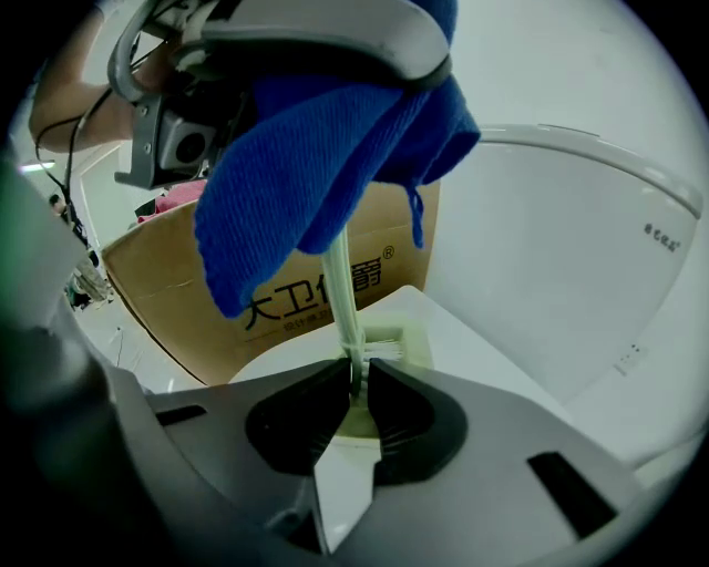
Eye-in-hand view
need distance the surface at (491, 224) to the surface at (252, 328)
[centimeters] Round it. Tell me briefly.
~49 cm
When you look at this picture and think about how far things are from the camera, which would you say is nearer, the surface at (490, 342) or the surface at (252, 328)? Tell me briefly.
the surface at (490, 342)
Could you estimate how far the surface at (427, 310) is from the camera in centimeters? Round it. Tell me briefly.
28 cm or so.
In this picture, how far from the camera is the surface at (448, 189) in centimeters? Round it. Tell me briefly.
Around 24 cm.
